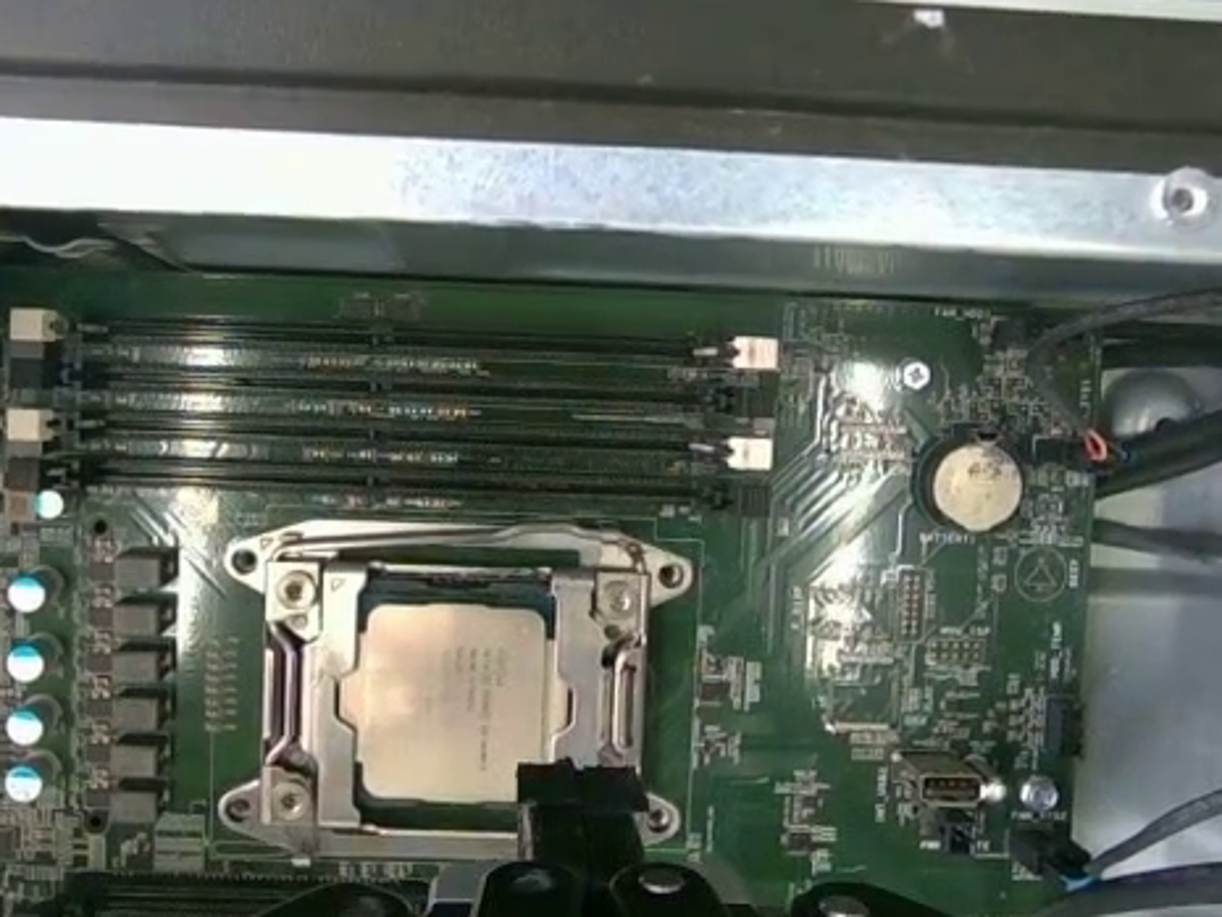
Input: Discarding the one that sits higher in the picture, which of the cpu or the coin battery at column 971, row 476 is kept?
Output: The cpu.
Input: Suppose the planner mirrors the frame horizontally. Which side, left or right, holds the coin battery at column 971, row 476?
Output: Left.
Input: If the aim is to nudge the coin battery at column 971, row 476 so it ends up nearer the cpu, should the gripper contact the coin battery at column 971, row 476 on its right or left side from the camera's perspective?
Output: Right.
